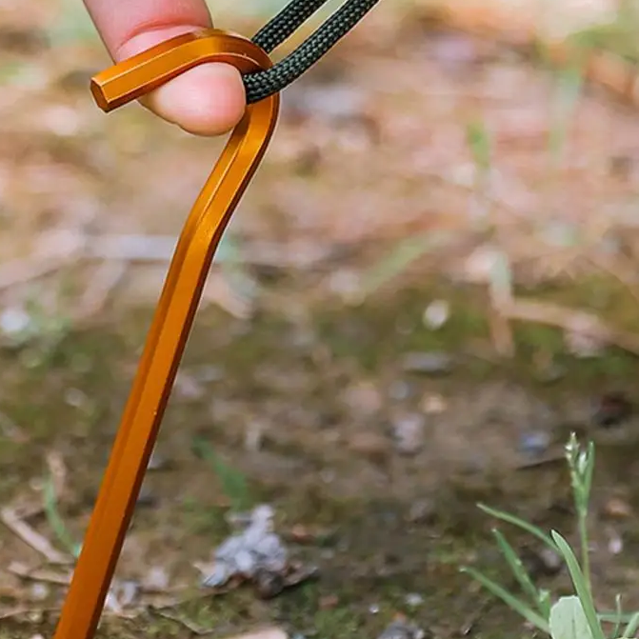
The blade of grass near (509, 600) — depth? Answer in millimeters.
About 276 millimeters
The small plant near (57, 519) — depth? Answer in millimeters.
About 319 millimeters
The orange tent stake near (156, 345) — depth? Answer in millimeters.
About 269 millimeters
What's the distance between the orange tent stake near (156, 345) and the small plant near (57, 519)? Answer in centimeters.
About 6.1 centimeters
